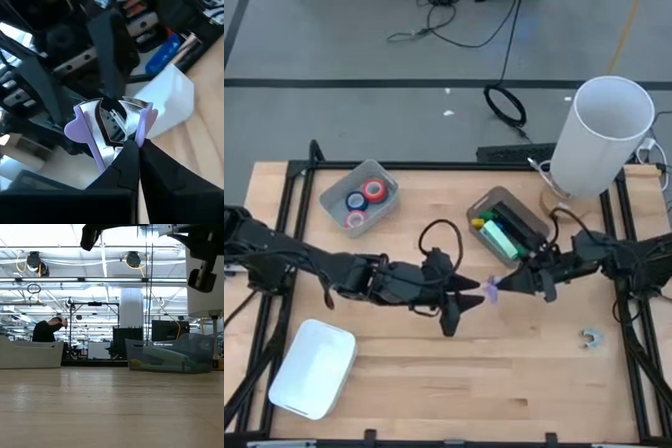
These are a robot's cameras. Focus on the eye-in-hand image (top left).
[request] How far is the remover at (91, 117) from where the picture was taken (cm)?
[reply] 12.7 cm
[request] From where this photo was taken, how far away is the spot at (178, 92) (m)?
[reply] 0.465 m
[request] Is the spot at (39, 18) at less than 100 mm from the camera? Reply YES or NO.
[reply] NO
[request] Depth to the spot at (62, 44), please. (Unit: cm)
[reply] 19.2 cm
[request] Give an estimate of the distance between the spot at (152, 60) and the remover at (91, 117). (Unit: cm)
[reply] 259.8 cm
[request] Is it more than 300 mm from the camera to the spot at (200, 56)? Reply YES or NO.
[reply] YES
